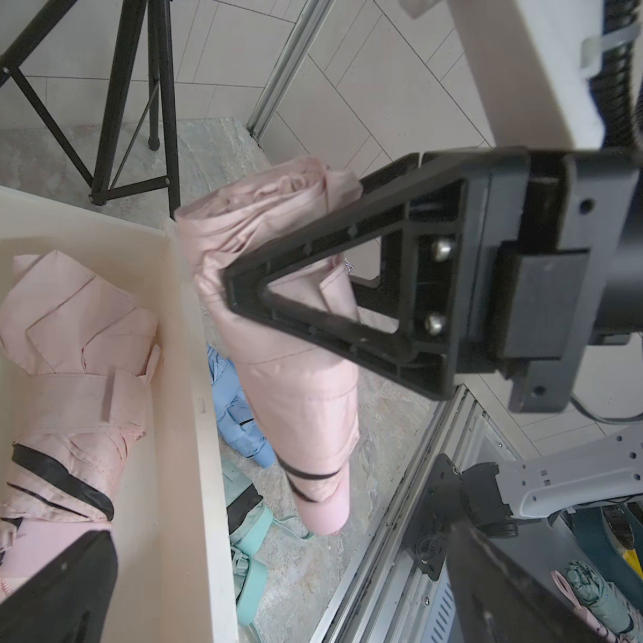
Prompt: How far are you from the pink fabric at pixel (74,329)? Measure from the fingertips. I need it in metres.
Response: 0.172

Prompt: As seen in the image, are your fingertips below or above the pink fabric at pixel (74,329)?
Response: below

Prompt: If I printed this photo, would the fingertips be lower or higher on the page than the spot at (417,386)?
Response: lower

